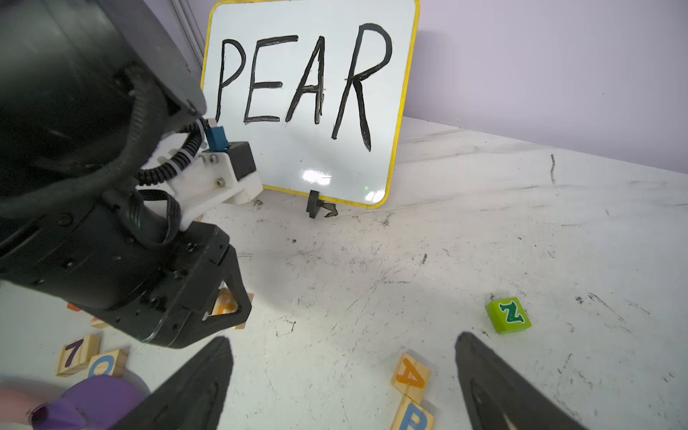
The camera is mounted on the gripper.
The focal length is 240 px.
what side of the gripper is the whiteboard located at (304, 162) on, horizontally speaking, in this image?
left

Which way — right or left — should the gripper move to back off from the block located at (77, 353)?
right

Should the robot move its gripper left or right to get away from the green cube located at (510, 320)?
left

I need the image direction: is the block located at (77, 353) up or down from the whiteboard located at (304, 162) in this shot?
down

